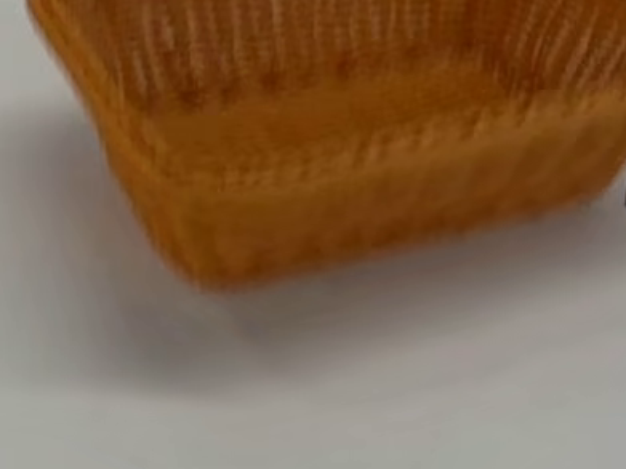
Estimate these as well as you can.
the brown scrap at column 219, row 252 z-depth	not in view
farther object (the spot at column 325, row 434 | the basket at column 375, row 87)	the basket at column 375, row 87
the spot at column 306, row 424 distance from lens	0.40 meters
